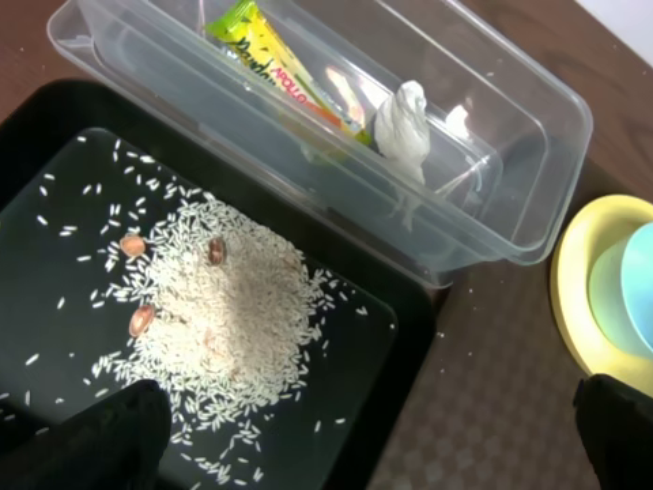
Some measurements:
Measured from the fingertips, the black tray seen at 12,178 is 0.279 m away.
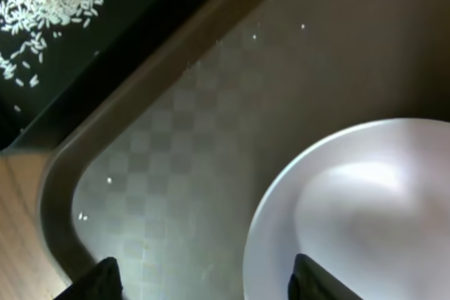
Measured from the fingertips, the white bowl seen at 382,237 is 0.113 m away.
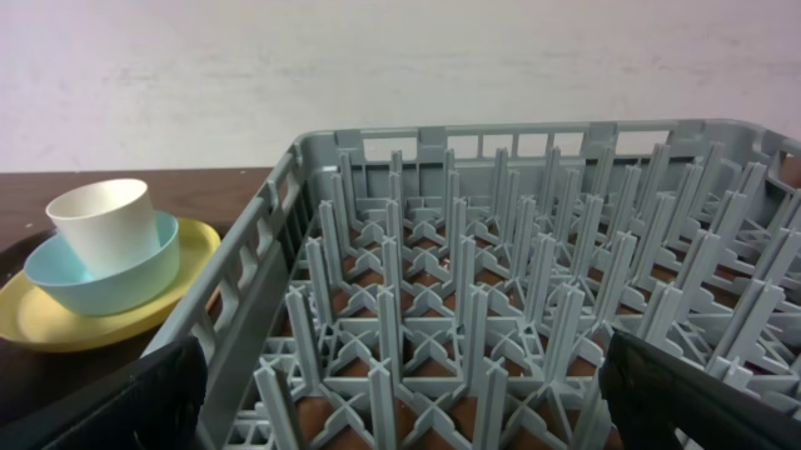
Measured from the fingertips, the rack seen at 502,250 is 0.317 m away.
